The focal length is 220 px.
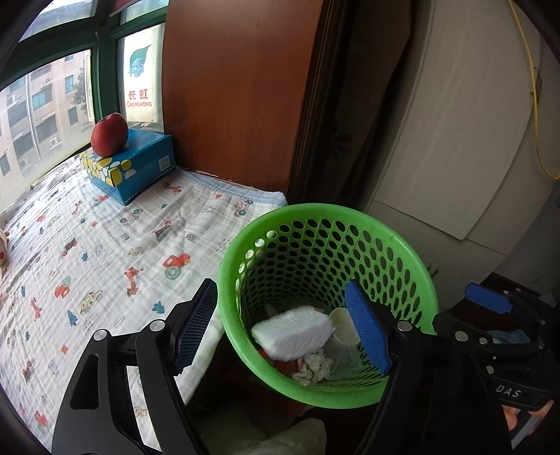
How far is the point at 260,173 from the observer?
387mm

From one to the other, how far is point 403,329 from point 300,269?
1.047 ft

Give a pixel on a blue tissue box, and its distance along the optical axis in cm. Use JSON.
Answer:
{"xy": [140, 168], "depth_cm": 33.6}

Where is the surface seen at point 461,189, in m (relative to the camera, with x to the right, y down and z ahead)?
(0.502, -0.102, 0.440)

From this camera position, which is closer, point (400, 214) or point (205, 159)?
point (205, 159)

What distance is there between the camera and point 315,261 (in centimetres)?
37.6

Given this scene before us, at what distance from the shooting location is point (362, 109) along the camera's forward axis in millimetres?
514

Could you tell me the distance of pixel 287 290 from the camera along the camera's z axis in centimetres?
41.8

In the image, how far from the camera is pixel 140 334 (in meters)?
0.063

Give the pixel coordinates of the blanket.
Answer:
[88, 245]

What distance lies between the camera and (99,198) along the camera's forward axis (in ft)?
1.127

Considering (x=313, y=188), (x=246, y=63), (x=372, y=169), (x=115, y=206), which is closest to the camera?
(x=246, y=63)

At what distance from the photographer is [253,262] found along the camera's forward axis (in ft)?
0.924

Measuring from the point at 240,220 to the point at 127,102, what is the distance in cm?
100.4

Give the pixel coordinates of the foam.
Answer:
[292,334]

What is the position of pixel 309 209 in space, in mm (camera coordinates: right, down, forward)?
(40, -23, 307)

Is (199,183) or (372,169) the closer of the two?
(199,183)

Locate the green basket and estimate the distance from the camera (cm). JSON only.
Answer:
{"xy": [403, 245], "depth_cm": 28.2}

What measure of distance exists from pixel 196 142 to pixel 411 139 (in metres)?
0.498

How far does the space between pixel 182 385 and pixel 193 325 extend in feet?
0.506

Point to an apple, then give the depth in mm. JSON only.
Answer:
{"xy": [109, 134], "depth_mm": 283}

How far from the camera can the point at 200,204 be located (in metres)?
0.363
